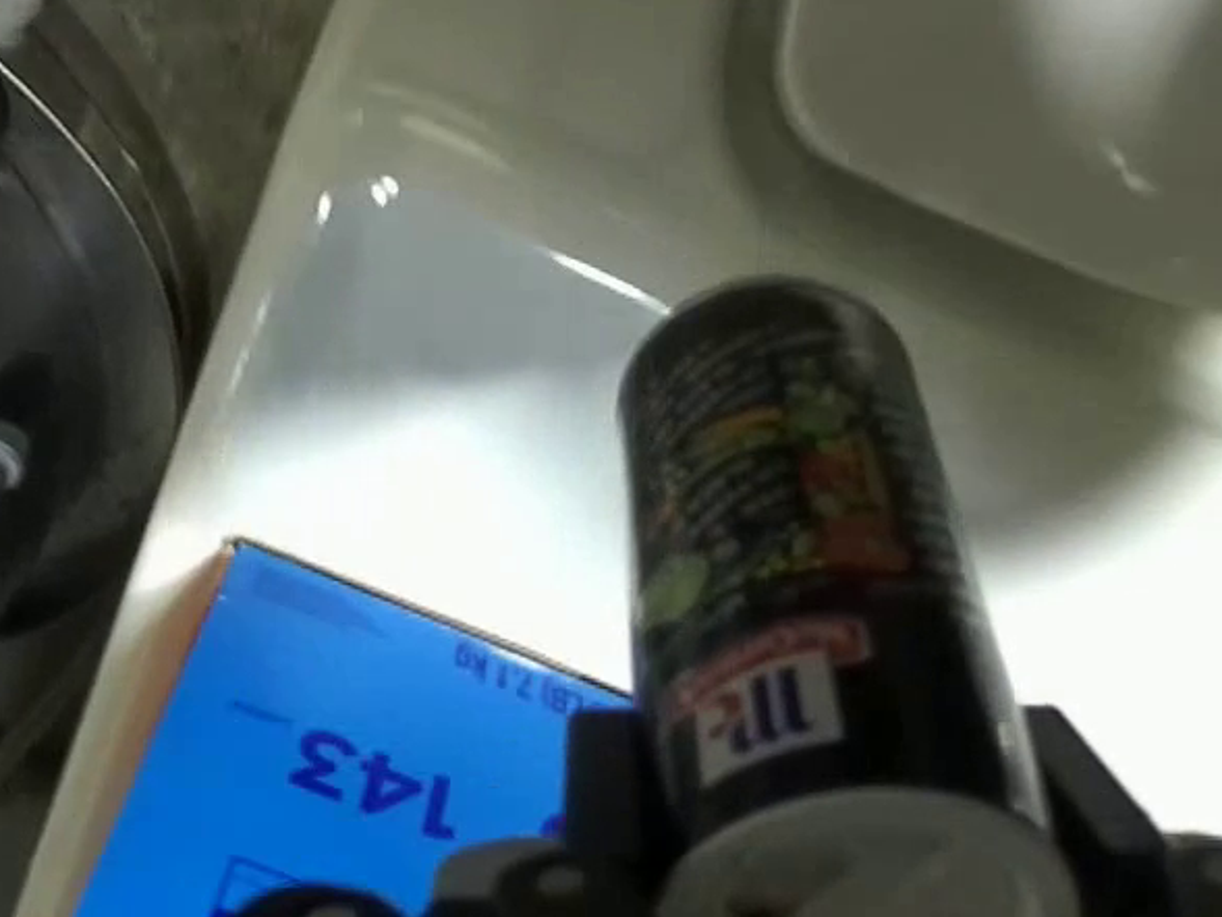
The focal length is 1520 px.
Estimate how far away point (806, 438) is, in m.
0.17
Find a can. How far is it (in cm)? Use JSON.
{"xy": [870, 893], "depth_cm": 13.7}
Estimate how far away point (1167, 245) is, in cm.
31.7
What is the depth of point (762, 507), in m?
0.16
